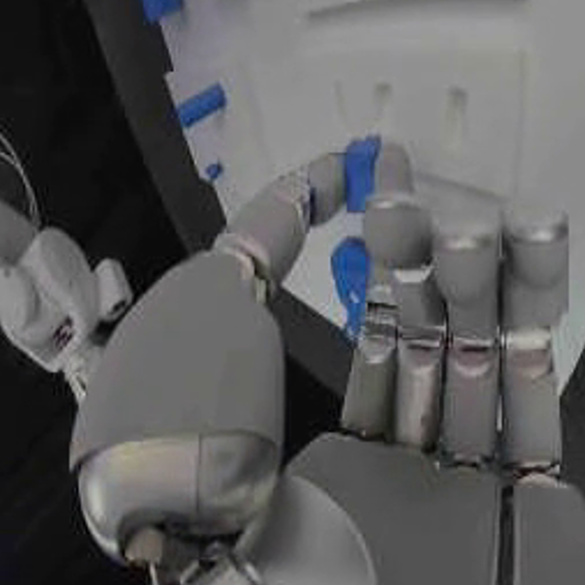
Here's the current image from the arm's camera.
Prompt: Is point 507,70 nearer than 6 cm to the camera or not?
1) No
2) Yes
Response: 1)

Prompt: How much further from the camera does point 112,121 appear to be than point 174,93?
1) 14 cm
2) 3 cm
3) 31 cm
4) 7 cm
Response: 3)

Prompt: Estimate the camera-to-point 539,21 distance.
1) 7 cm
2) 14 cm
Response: 1)

